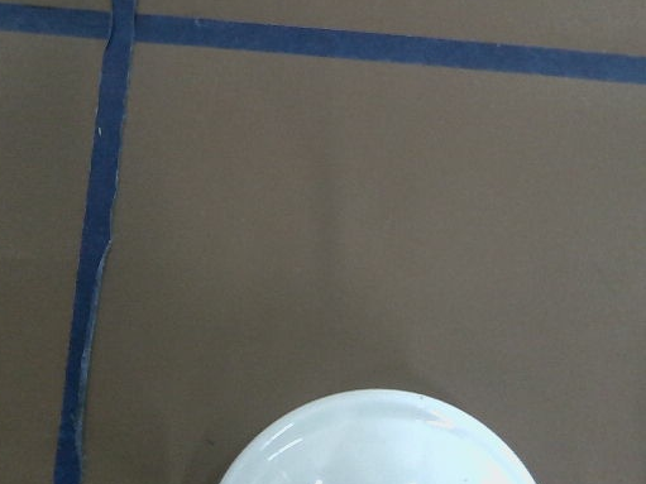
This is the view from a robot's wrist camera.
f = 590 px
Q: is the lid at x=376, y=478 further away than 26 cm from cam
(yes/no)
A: no
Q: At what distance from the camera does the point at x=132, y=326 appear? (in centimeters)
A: Its depth is about 18.9 cm.
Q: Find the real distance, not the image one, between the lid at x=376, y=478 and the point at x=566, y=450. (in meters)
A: Just about 0.063 m.
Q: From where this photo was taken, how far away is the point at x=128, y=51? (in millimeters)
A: Its depth is about 197 mm.
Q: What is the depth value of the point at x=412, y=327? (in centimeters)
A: The depth is 18.9 cm.
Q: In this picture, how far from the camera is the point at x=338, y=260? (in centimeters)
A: It's about 19.1 cm away.
